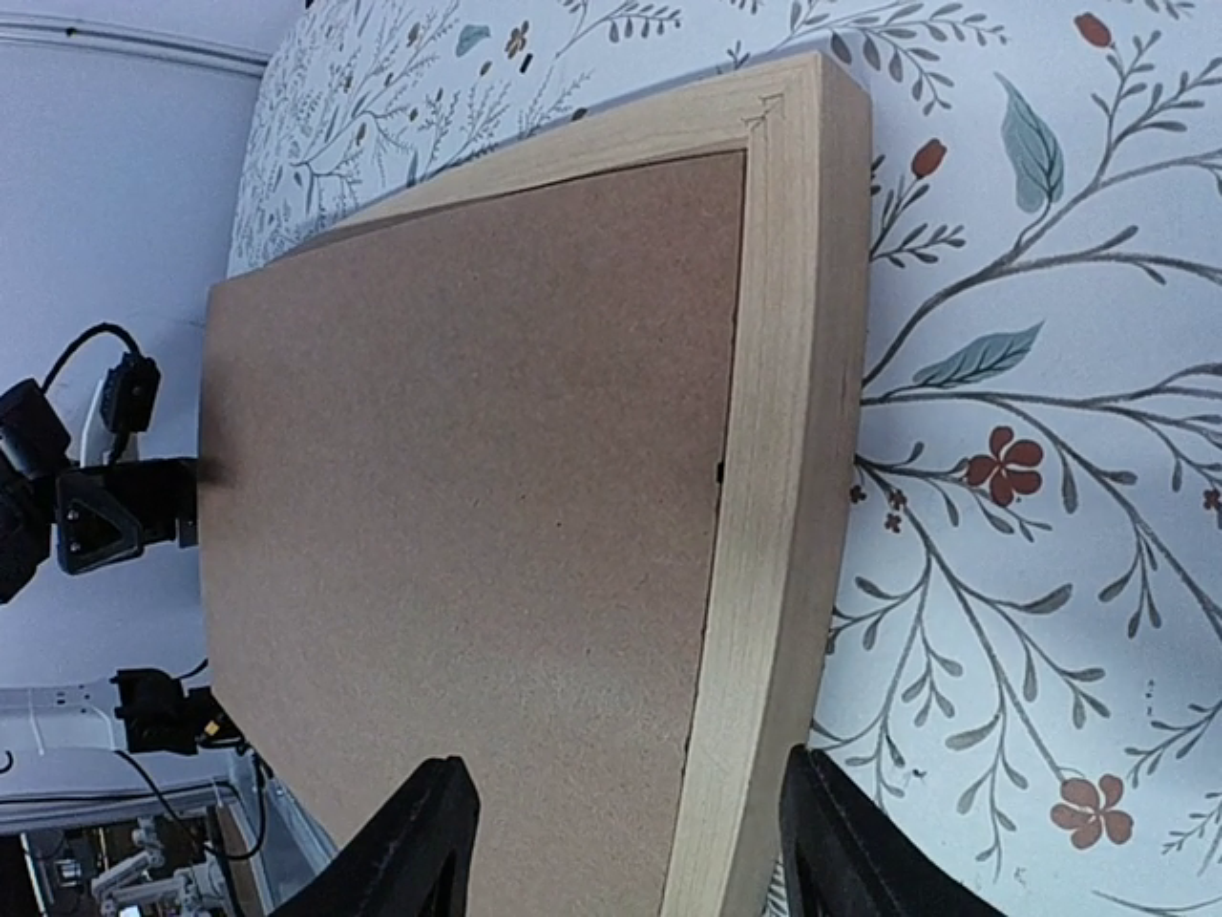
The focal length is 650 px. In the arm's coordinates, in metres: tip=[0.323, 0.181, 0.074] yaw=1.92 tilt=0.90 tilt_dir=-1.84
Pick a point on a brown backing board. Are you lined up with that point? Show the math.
Brown backing board: pixel (464, 405)
Going straight down, the gripper lands at: (788, 705)
Gap right in the image ~ -0.095 m
Gap up in the image ~ 0.071 m
Image right, in the arm's axes = (cos(yaw), sin(yaw)) = (cos(1.92), sin(1.92)) = (-0.342, 0.940)
Image up, in the arm's axes = (-sin(yaw), cos(yaw)) = (-0.940, -0.342)
Move = gap right * image right + gap up * image up = -0.095 * (-0.342, 0.940) + 0.071 * (-0.940, -0.342) = (-0.034, -0.114) m
New position = tip + move = (0.323, 0.181) + (-0.034, -0.114) = (0.289, 0.067) m
Length of the move = sqrt((-0.034)**2 + (-0.114)**2) = 0.119 m
Lined up (within 0.02 m)? 0.119 >= 0.02, so no
